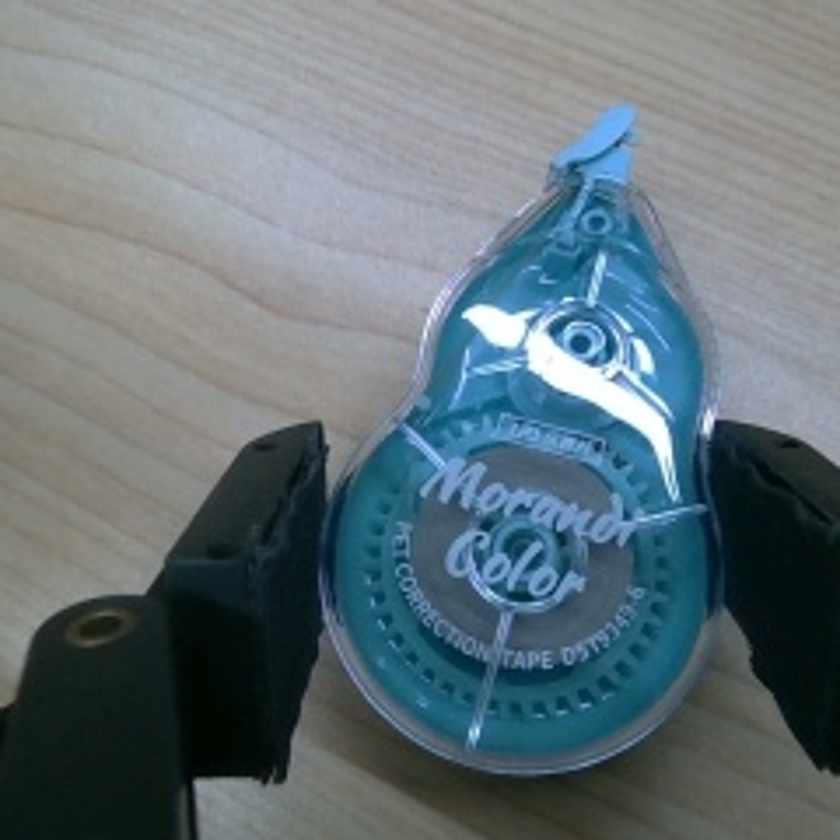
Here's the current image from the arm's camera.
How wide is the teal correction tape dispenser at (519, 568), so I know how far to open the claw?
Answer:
~4.0 centimeters
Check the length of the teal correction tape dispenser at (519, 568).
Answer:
~6.4 centimeters
